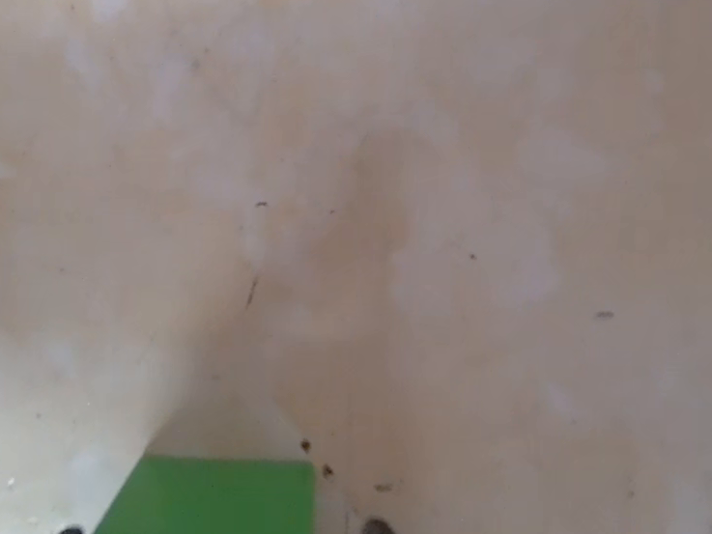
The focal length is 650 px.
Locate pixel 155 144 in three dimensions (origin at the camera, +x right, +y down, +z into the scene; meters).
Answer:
(-0.036, -0.021, 0.111)

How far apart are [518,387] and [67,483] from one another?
3.22 inches

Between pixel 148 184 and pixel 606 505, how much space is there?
9.2 cm

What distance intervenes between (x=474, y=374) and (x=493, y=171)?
0.106 ft

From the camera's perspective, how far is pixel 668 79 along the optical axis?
118 millimetres

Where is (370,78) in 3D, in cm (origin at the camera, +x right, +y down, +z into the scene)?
(0.2, -3.1, 11.4)

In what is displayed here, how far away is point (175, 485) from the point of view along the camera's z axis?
0.106 meters

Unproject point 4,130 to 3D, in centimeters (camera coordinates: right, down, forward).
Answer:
(-6.5, -2.4, 10.9)

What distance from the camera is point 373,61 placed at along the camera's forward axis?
113 mm

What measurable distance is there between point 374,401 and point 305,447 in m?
0.014

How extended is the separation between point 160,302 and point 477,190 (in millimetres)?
58

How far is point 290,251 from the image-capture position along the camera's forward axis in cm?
11.5

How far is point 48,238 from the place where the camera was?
0.365 feet

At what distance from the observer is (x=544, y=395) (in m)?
0.121

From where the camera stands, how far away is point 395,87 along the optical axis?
0.374ft

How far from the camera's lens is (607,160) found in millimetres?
118

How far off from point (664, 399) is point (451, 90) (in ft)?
0.192

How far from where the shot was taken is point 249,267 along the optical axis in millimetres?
115
